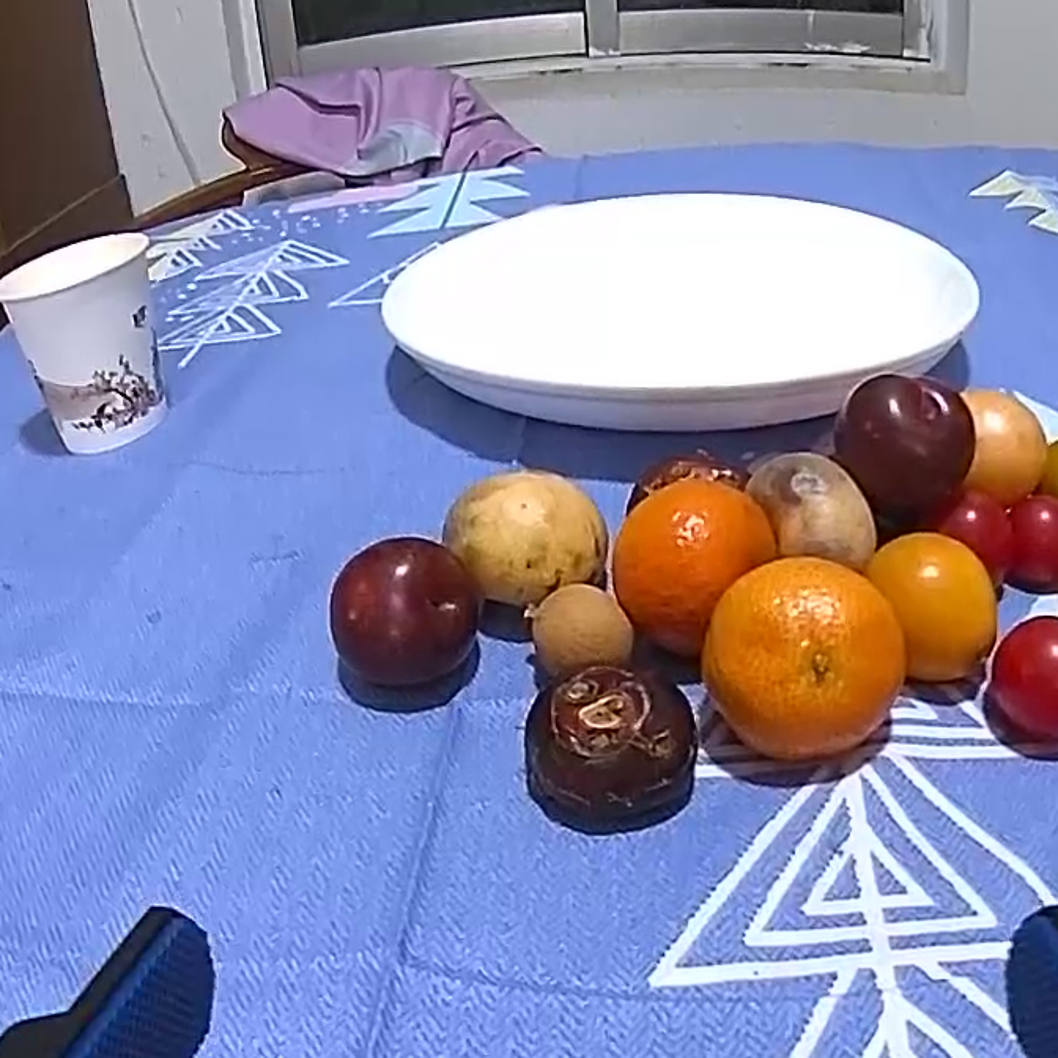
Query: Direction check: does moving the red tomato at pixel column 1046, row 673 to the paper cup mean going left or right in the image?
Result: left
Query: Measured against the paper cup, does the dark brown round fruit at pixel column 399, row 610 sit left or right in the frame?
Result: right
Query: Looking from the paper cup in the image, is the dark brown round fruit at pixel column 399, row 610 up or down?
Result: down
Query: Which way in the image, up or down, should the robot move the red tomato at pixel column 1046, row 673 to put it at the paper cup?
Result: up
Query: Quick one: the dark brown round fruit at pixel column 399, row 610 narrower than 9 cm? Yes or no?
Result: Yes.
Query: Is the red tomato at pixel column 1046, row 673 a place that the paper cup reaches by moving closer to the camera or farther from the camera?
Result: closer
